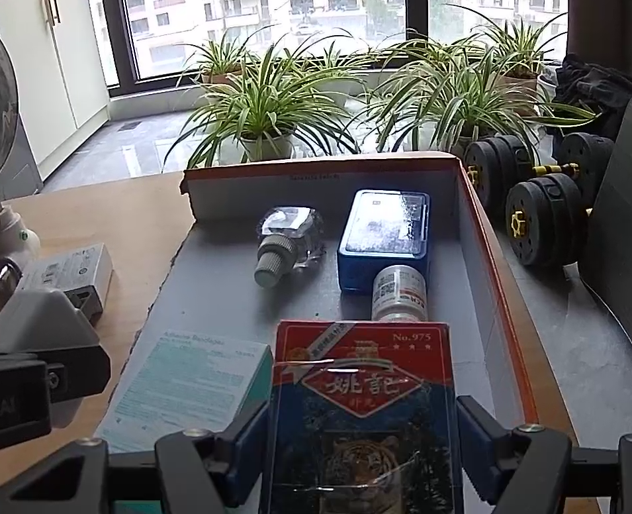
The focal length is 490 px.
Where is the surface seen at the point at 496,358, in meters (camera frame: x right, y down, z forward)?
(0.093, 0.052, 0.239)

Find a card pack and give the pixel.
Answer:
(363, 423)

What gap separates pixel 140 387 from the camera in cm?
23.5

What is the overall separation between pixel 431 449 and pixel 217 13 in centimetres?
196.3

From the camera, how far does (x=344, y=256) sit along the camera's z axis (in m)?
0.307

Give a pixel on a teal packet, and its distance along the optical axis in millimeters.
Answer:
(198, 383), 233 millimeters

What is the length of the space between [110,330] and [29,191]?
1.303m

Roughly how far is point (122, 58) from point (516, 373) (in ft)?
6.820

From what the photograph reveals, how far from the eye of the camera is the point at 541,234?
825 mm

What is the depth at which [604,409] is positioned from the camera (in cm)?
62.5

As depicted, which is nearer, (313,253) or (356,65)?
(313,253)

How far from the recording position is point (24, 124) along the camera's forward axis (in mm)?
1344

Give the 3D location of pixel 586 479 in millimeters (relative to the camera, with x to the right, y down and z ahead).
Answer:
(50, 41, 75)

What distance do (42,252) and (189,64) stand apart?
166.0cm

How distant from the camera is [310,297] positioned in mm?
324

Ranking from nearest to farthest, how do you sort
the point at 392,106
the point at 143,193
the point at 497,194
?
1. the point at 143,193
2. the point at 497,194
3. the point at 392,106

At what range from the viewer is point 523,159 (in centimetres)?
96.1

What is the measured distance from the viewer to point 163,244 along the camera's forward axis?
0.404 m

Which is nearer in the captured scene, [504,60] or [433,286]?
[433,286]
